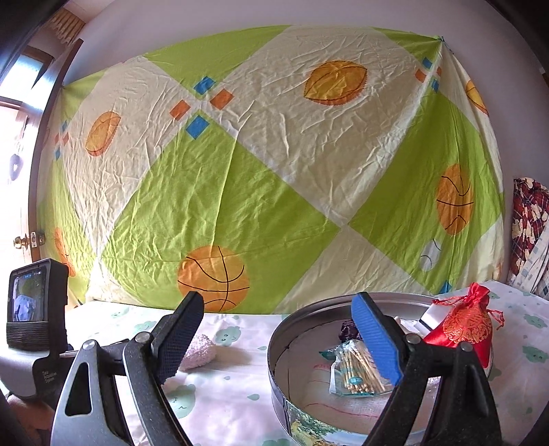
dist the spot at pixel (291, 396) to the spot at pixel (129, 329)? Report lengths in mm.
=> Roughly 354 millimetres.
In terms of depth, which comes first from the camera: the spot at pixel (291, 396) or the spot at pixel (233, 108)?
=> The spot at pixel (291, 396).
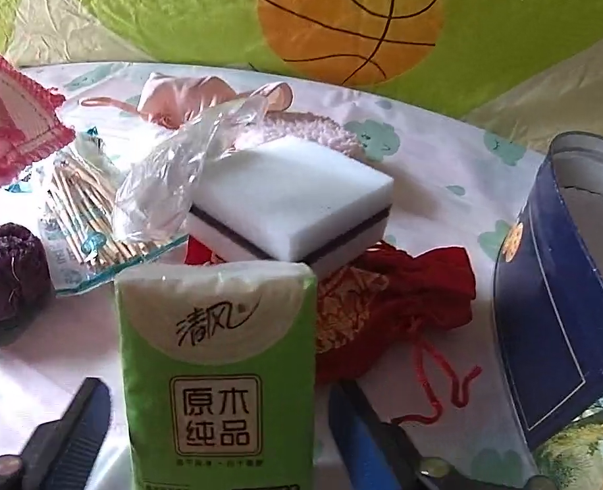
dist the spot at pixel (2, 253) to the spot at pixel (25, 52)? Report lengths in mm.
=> Roughly 446 millimetres.
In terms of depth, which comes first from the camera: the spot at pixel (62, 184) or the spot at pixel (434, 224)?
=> The spot at pixel (62, 184).
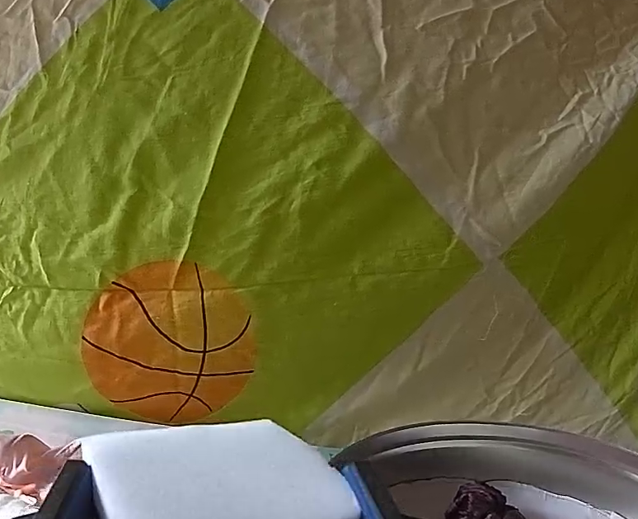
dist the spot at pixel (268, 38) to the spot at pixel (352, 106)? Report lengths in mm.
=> Roughly 81 millimetres.
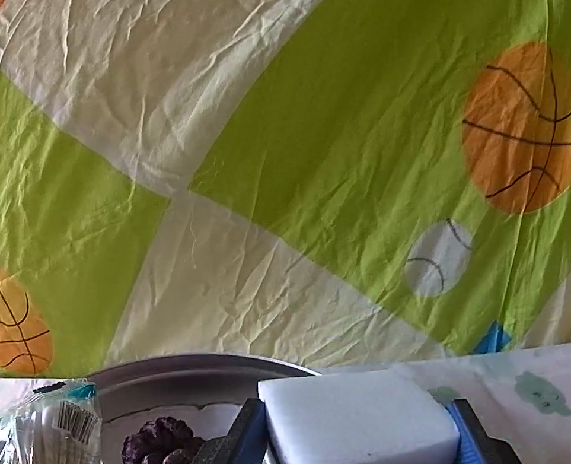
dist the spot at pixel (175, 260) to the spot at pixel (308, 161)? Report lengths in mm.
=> Roughly 139 millimetres.
